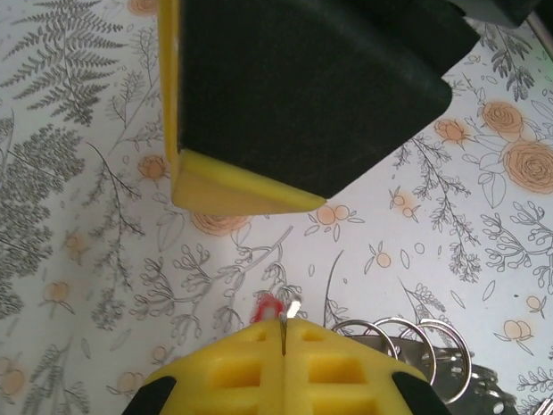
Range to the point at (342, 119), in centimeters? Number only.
6.6

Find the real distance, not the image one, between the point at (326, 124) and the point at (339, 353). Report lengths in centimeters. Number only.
4.6

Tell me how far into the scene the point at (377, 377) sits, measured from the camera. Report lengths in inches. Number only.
2.5

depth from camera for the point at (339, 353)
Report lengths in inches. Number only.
2.8

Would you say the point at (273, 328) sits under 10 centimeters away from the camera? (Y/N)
Y.

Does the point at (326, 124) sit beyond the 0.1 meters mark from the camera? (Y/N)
N.

